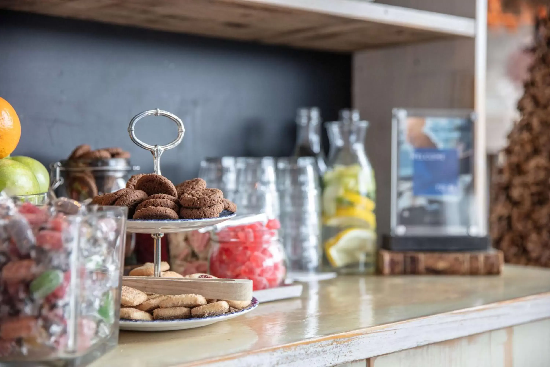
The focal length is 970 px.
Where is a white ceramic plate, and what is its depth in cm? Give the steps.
Location: (183, 322)
Edge pixels: (120, 329), (259, 303)
Size in pixels = sqrt((259 - 120)^2 + (329 - 303)^2) = 141 px
Real size ≈ 17.5 cm
Depth = focal length * real size / size in pixels = 970 * 17.5 / 141 = 120.4 cm
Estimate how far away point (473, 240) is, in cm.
177.3
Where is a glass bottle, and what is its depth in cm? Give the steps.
Location: (348, 198)
Edge pixels: (346, 109), (351, 273)
Size in pixels = sqrt((351 - 346)^2 + (273 - 109)^2) = 164 px
Real size ≈ 29.6 cm
Depth = focal length * real size / size in pixels = 970 * 29.6 / 164 = 175.1 cm
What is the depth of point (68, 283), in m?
1.036
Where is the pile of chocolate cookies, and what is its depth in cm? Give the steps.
Location: (168, 198)
Edge pixels: (95, 196), (236, 205)
Size in pixels = sqrt((236 - 95)^2 + (205 - 196)^2) = 141 px
Real size ≈ 18.1 cm
Depth = focal length * real size / size in pixels = 970 * 18.1 / 141 = 124.5 cm
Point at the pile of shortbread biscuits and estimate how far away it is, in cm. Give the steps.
Location: (171, 303)
Edge pixels: (120, 296), (248, 305)
Size in pixels = sqrt((248 - 120)^2 + (305 - 296)^2) = 128 px
Real size ≈ 16.1 cm
Depth = focal length * real size / size in pixels = 970 * 16.1 / 128 = 122.0 cm
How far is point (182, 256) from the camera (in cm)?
155.2
